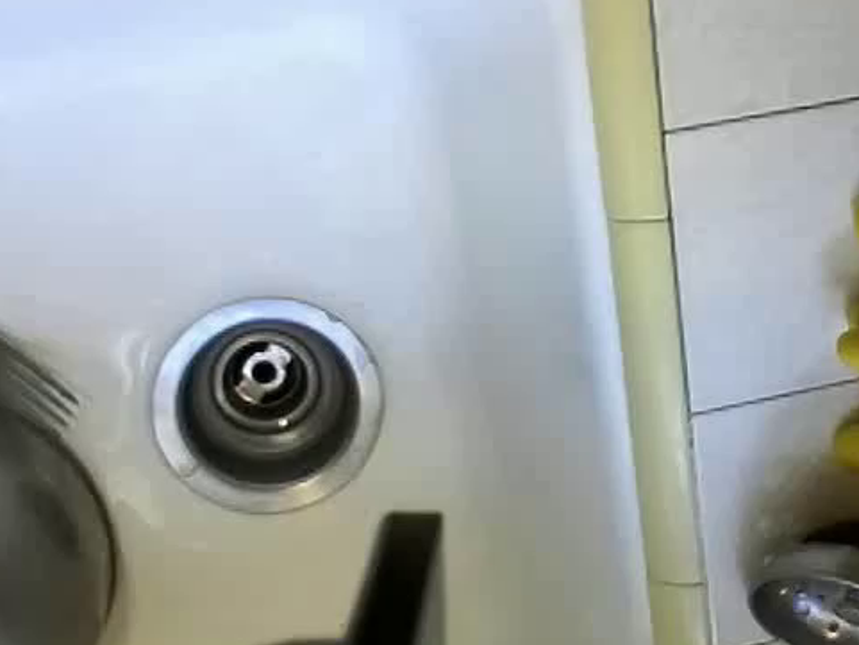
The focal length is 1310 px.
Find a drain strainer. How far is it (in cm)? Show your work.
Pixel: (270, 399)
Opposite edges: (154, 405), (381, 405)
Apparent size = 381 - 154 = 227 px
True size: about 10.9 cm
Distance = focal length * true size / apparent size = 1310 * 10.9 / 227 = 62.9 cm
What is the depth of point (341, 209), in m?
0.619
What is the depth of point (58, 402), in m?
0.608
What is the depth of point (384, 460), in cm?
67.1
